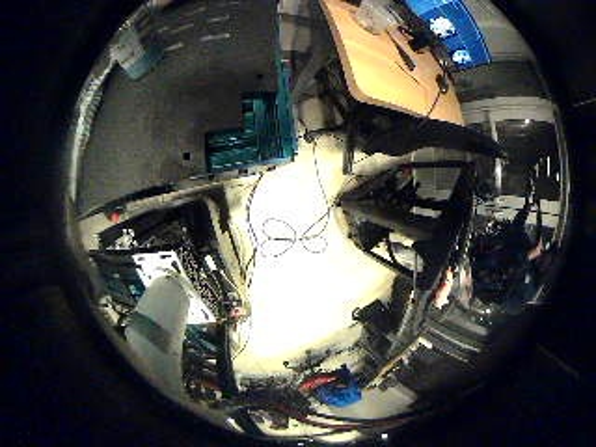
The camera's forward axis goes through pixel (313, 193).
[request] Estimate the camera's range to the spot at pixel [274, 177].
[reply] about 93.5 centimetres
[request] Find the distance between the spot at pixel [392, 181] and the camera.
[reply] about 105.1 centimetres
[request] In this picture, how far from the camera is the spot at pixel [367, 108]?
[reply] about 52.4 centimetres
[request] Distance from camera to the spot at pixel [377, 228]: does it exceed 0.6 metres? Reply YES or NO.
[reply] YES
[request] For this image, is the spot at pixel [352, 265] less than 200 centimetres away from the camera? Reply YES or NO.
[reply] YES
